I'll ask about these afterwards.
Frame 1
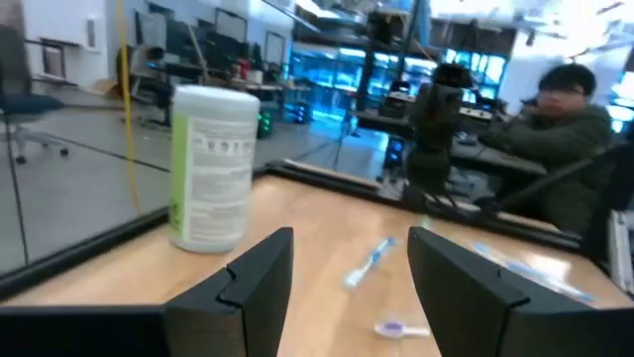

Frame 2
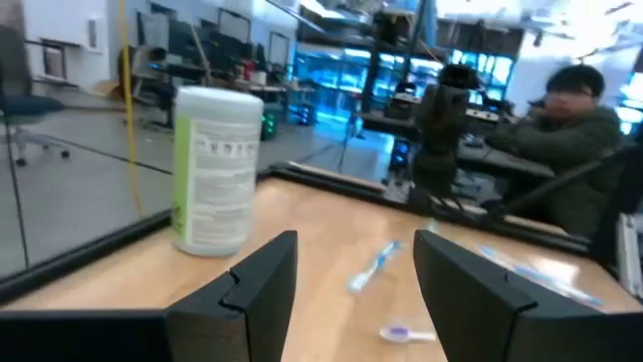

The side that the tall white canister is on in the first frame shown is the left.
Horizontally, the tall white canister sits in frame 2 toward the left.
